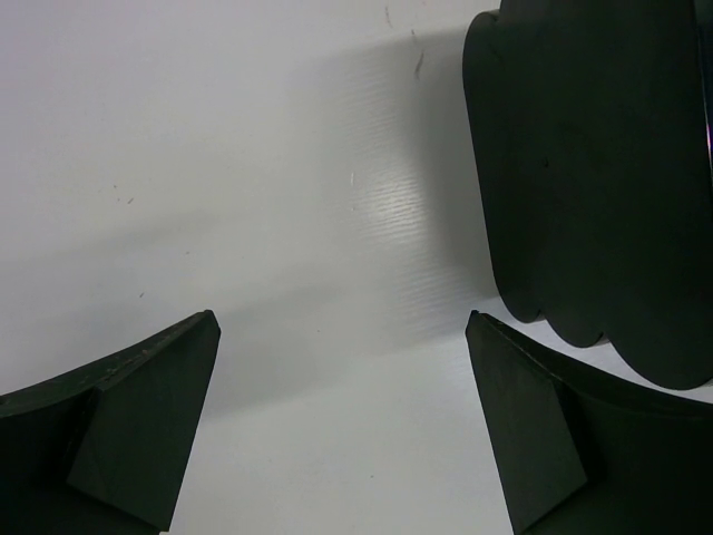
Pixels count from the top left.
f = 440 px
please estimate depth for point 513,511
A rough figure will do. I'd say 0.11 m.
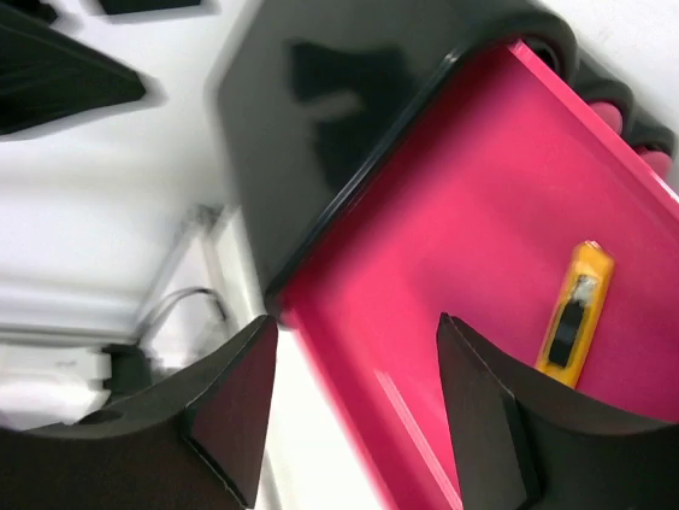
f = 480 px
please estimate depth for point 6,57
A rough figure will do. I'd say 0.21 m.
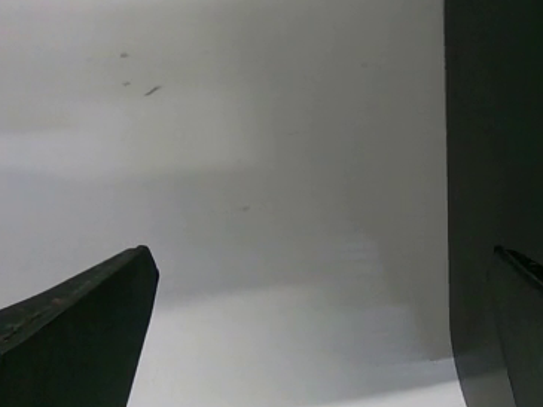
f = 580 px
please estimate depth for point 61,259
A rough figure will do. I'd say 0.21 m.
